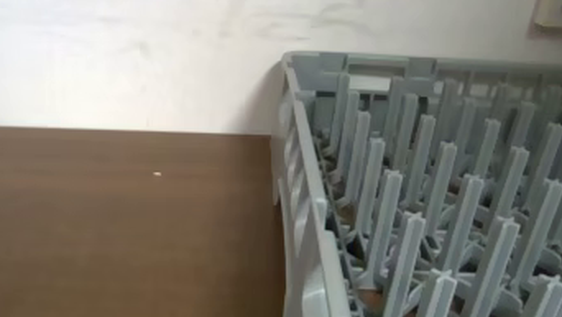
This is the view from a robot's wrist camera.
### What is the distance between the camera and the spot at pixel x=457, y=68, in inches? Format: JSON
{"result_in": 23.0}

### Please tell me the depth of the spot at pixel x=539, y=238 as seen from the camera. (Unit: inches) Format: JSON
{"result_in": 14.9}

### Find the depth of the spot at pixel x=322, y=51. (Unit: inches) Format: JSON
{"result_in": 23.2}

### Where along the depth axis is the spot at pixel x=74, y=5, counting from the camera, in inches? Format: JSON
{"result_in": 21.6}

